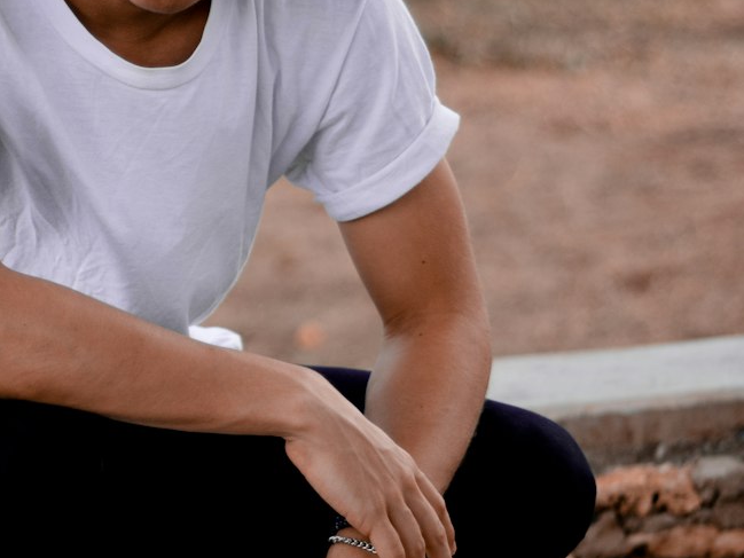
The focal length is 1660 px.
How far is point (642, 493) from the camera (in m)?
2.254
